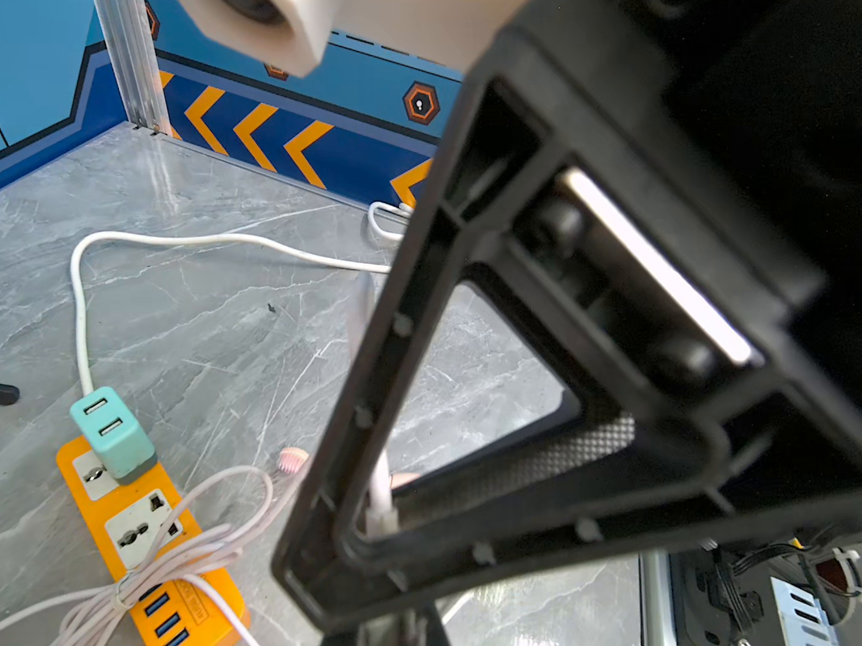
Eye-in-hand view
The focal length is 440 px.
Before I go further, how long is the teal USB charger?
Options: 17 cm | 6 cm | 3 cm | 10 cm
6 cm
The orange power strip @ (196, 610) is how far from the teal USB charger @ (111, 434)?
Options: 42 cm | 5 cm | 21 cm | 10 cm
10 cm
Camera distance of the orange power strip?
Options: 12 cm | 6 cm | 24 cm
24 cm
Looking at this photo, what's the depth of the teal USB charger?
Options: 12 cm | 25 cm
25 cm
